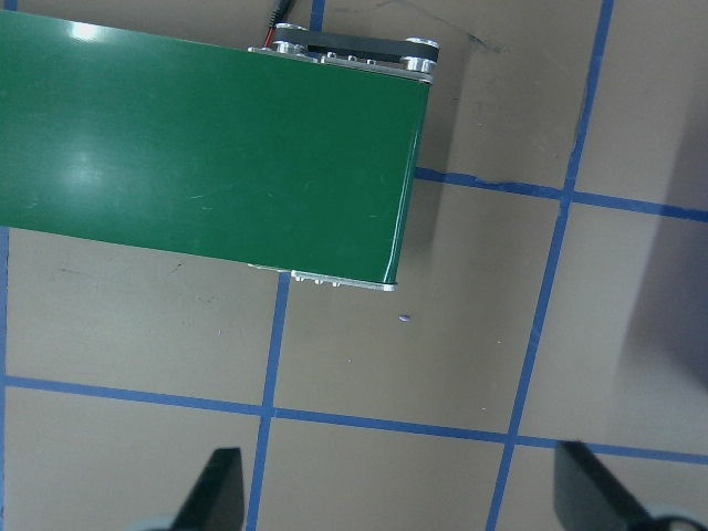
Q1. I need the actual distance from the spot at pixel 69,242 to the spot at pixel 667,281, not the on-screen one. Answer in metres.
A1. ~0.542 metres

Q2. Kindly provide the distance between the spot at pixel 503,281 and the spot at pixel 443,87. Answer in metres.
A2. 0.180 metres

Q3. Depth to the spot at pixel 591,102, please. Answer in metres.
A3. It's about 0.442 metres away.

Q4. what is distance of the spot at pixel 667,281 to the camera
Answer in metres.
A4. Its depth is about 0.477 metres.

